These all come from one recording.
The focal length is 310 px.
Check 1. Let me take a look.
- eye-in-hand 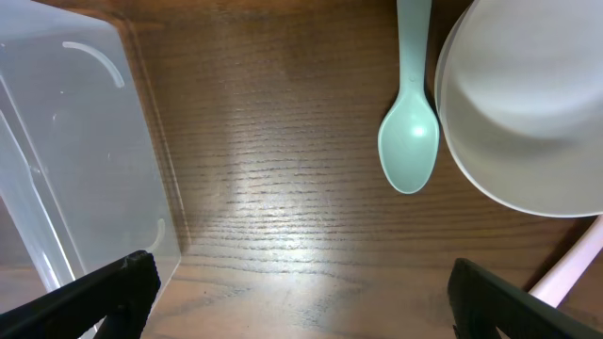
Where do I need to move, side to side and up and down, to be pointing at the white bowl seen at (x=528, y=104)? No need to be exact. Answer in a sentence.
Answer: Aligning the claw with the white bowl seen at (x=528, y=104) in the gripper frame takes 12 cm to the right and 3 cm up.
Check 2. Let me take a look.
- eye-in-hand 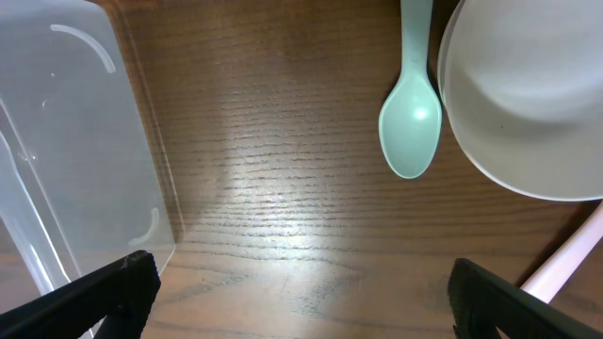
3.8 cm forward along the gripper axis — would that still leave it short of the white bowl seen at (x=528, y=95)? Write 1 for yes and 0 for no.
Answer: 1
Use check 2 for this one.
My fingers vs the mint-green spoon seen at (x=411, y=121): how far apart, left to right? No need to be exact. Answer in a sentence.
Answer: Seen from the wrist camera, the mint-green spoon seen at (x=411, y=121) is offset from the fingertips by 6 cm to the right.
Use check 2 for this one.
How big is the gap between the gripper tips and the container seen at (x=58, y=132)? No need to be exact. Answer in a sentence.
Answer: Measured from the fingertips, the container seen at (x=58, y=132) is 19 cm away.
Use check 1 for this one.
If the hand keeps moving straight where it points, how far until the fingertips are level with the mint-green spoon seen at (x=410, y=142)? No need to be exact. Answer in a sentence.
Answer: The remaining forward travel before the fingers are even with the mint-green spoon seen at (x=410, y=142) is 9 cm.
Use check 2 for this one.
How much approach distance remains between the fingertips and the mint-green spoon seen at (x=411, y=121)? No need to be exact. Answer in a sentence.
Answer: The forward offset of the mint-green spoon seen at (x=411, y=121) from the gripper's fingertips along the gripper's axis is 9 cm.
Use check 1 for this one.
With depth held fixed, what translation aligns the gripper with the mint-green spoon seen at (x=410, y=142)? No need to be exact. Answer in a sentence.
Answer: To line the gripper up with the mint-green spoon seen at (x=410, y=142), it should move 6 cm to the right and 1 cm up.
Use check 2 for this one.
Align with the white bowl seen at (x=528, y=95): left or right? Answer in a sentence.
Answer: For alignment with the white bowl seen at (x=528, y=95), the direction of travel is right.
